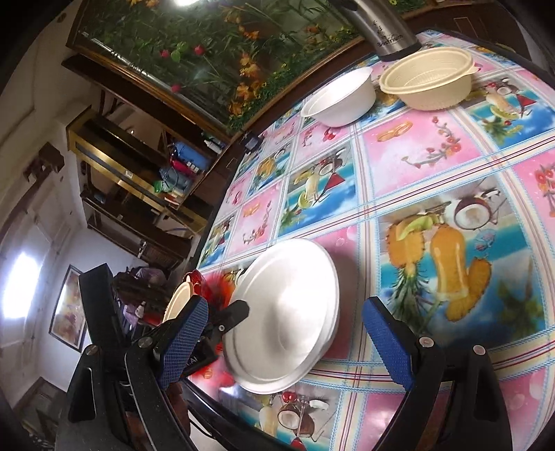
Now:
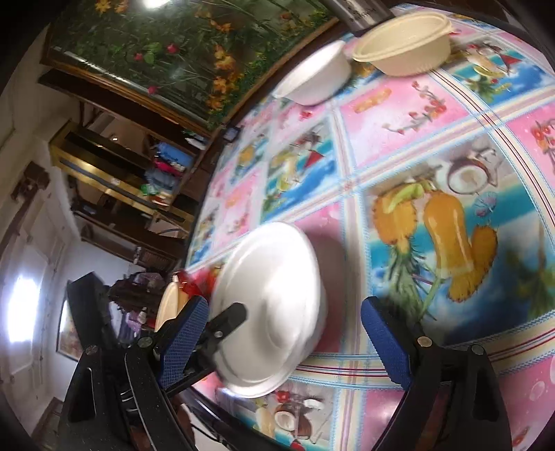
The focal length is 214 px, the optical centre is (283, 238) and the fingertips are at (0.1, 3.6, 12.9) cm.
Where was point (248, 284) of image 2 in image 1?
[266, 293]
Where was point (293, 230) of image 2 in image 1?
[315, 246]
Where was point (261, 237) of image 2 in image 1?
[282, 250]
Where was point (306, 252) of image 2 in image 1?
[328, 268]
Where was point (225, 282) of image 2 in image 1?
[245, 287]
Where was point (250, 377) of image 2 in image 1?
[261, 375]
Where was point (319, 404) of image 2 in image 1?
[324, 405]
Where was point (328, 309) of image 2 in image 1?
[339, 320]
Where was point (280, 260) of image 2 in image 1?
[298, 273]
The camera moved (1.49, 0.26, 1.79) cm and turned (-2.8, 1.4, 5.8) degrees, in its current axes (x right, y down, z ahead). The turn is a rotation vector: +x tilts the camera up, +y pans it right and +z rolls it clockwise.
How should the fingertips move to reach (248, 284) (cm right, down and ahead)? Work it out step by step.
Match in image 1: (266, 293)
Lens distortion: small
Without the rotation = (266, 293) rotated by (2.8, -1.4, -5.8) degrees = (266, 284)
Disparity in x = 266 - 248 = 18 px
Pixels from centre = 266 - 283 = -17 px
Depth = (focal length * move right - pixels from centre * move ahead) / disparity = (214 * 1.49 - (-17) * 1.79) / 18 = (318.86 - (-30.43)) / 18 = 349.29 / 18 = 19.4 cm
Right of the camera = (x - centre x) * depth / focal length = (248 - 283) * 19.4 / 214 = -3.2 cm
Down from the camera = (y - centre y) * depth / focal length = (284 - 238) * 19.4 / 214 = 4.2 cm
From the fingertips = (right, down, depth) - fingertips = (-3.2, 4.2, 19.4) - (0.1, 3.6, 12.9) = (-3.3, 0.6, 6.5) cm
Between the fingers? no
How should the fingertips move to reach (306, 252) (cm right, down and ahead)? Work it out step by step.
Match in image 1: (328, 268)
Lens distortion: small
Without the rotation = (328, 268) rotated by (2.8, -1.4, -5.8) degrees = (325, 253)
Disparity in x = 325 - 306 = 19 px
Pixels from centre = 325 - 283 = 42 px
Depth = (focal length * move right - pixels from centre * move ahead) / disparity = (214 * 1.49 - 42 * 1.79) / 19 = (318.86 - 75.18) / 19 = 243.68 / 19 = 12.8 cm
Right of the camera = (x - centre x) * depth / focal length = (306 - 283) * 12.8 / 214 = 1.4 cm
Down from the camera = (y - centre y) * depth / focal length = (252 - 238) * 12.8 / 214 = 0.8 cm
From the fingertips = (right, down, depth) - fingertips = (1.4, 0.8, 12.8) - (0.1, 3.6, 12.9) = (1.3, -2.8, -0.1) cm
Between the fingers? no
